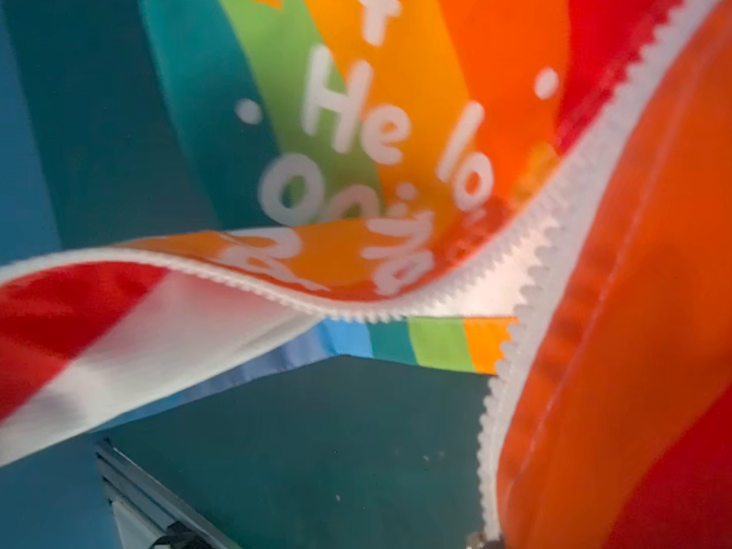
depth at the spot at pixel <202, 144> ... 20.2 centimetres
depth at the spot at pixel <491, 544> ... 8.5 centimetres
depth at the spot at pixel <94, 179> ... 51.9 centimetres
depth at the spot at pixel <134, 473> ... 63.9 centimetres
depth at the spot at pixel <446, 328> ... 21.4 centimetres
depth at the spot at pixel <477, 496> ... 22.6 centimetres
